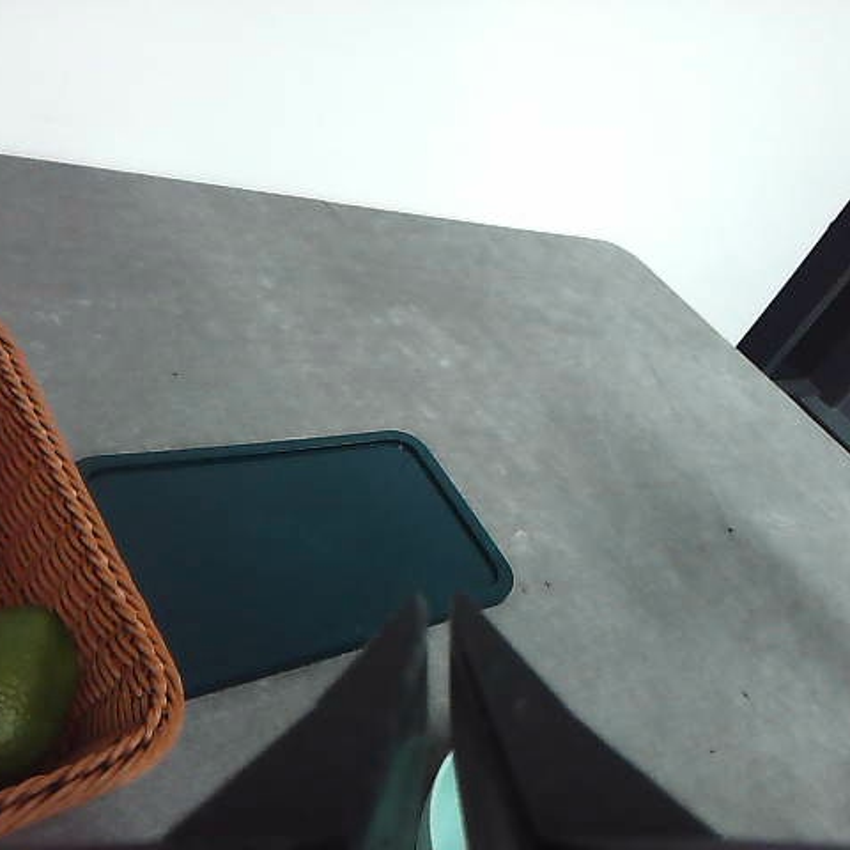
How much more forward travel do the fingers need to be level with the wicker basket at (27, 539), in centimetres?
24.8
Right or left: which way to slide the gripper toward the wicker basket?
left
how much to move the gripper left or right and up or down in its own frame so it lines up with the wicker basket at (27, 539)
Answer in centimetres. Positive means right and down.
(-20.4, 12.0)
